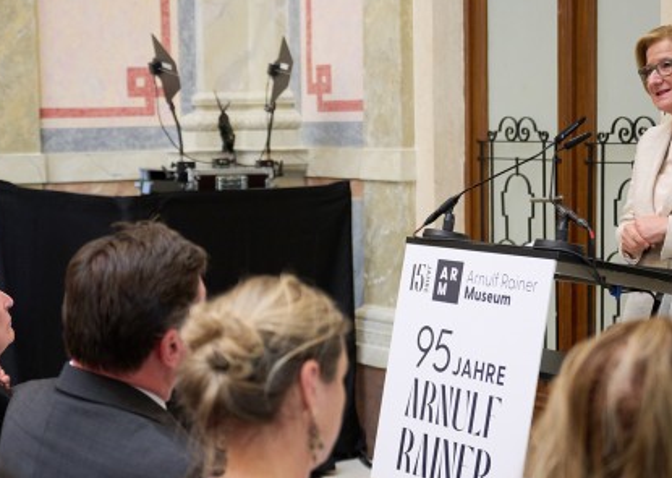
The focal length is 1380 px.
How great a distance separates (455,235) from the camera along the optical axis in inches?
142

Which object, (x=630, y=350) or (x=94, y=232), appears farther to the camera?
(x=94, y=232)

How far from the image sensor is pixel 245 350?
5.77 ft

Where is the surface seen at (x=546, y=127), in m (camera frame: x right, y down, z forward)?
(0.80, -0.43, 5.28)

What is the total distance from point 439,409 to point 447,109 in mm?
2343

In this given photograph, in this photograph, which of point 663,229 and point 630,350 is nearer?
point 630,350

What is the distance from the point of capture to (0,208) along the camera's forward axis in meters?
5.67

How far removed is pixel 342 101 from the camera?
5.96m

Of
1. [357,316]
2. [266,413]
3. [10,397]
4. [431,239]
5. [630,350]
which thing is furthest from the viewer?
[357,316]

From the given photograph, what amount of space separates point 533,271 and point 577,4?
215cm

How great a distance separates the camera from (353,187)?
5.91 m

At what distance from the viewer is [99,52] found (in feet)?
21.4

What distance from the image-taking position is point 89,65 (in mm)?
6509

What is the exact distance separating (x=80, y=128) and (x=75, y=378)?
431 centimetres

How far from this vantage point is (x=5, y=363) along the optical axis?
546 centimetres

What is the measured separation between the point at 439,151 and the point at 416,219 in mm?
294

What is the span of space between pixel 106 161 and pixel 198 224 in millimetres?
1267

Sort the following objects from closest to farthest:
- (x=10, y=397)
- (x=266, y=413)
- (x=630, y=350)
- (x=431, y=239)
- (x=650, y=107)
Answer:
(x=630, y=350) < (x=266, y=413) < (x=10, y=397) < (x=431, y=239) < (x=650, y=107)

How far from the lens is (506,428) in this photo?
10.5 feet

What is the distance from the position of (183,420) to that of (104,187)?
4.44 m

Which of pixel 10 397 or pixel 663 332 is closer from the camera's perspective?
pixel 663 332

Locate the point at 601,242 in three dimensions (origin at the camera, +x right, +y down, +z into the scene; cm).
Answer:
(97, 1, 505)

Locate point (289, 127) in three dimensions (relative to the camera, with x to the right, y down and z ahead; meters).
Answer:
(-0.21, -0.50, 6.18)
